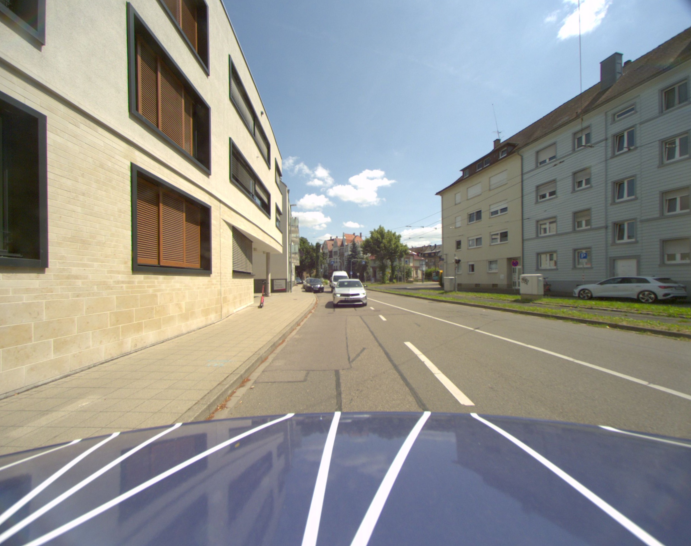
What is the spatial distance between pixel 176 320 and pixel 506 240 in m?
30.3

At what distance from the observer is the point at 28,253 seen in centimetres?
326

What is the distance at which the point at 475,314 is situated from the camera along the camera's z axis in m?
11.5

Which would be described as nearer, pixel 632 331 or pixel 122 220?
pixel 122 220

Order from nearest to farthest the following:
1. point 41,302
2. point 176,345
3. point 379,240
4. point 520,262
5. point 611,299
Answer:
point 41,302
point 176,345
point 611,299
point 520,262
point 379,240

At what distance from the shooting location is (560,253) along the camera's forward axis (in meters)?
22.5

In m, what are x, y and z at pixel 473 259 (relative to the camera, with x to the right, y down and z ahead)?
(15.15, -1.60, 32.22)

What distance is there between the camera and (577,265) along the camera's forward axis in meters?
21.4

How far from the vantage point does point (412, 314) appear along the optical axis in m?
11.7

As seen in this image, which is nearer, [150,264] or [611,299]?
[150,264]

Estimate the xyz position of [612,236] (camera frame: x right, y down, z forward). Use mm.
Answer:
(18677, -2530, 19231)

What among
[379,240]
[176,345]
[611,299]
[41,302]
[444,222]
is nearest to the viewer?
[41,302]

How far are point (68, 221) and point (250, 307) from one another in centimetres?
970

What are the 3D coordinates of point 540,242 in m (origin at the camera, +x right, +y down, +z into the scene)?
(17.25, -2.63, 24.17)

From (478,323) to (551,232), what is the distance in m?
20.3

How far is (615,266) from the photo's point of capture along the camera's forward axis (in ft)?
62.9

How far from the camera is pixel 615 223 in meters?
19.1

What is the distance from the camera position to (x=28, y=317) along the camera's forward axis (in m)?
3.29

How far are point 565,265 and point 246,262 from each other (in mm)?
24490

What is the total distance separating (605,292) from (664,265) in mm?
5015

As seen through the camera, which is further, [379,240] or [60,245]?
[379,240]

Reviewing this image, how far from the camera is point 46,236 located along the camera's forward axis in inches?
139

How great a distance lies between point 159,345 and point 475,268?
107 ft
